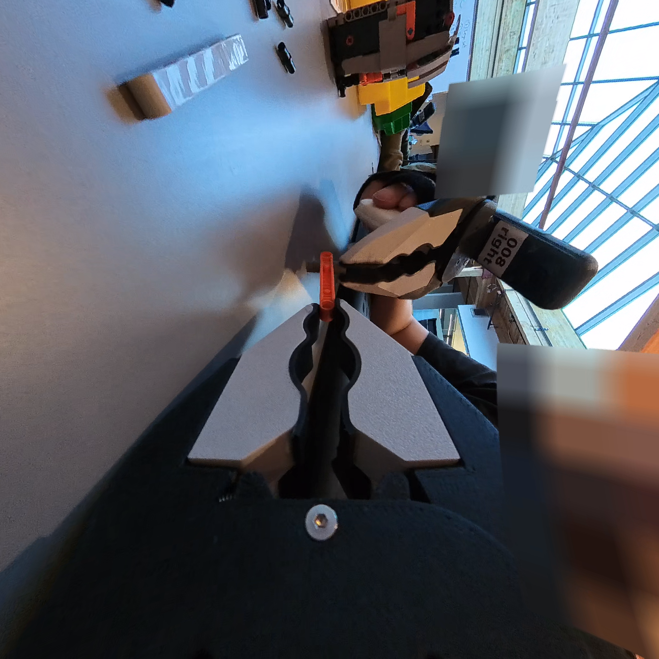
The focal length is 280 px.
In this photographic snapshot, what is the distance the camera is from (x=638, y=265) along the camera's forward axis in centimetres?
421.6

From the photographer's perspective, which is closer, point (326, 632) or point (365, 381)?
point (326, 632)

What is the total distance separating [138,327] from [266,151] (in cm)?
11.6

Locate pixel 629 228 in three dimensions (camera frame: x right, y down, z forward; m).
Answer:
(4.880, -1.649, 4.495)

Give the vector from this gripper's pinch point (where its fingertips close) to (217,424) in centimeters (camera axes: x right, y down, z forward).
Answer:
(-2.9, 3.9, -8.0)

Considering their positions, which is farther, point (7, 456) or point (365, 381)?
point (365, 381)

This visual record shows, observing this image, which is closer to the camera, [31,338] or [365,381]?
[31,338]

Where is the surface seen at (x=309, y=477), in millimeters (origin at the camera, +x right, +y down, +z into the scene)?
(-11, 84, 158)

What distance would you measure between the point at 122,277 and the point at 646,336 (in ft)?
12.517

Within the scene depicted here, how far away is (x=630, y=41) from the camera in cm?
423.7

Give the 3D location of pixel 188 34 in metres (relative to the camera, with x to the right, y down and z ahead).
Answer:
(-0.046, -0.095, 0.089)

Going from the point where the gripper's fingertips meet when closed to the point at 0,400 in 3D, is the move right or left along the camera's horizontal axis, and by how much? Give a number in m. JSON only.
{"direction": "left", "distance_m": 0.055}

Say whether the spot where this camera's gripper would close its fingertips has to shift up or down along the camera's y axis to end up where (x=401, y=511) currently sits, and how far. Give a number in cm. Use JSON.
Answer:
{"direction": "down", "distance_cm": 4.8}

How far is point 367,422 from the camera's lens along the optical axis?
7.3 centimetres

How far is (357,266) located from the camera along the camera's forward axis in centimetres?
16.4

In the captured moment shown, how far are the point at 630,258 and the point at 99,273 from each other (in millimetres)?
6560

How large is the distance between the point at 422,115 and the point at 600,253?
5.489m

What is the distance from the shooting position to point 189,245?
88mm

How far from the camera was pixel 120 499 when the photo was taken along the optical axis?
0.188 ft

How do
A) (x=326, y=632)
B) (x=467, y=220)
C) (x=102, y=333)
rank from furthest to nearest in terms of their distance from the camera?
1. (x=467, y=220)
2. (x=102, y=333)
3. (x=326, y=632)

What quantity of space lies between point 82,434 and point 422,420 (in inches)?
3.06

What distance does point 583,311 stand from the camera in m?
4.839

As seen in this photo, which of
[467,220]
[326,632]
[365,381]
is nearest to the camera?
[326,632]

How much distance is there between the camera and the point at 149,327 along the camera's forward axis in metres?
0.074

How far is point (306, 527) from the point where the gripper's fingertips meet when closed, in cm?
11.4

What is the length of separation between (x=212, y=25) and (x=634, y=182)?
23.411ft

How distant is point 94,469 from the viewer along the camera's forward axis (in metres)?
0.060
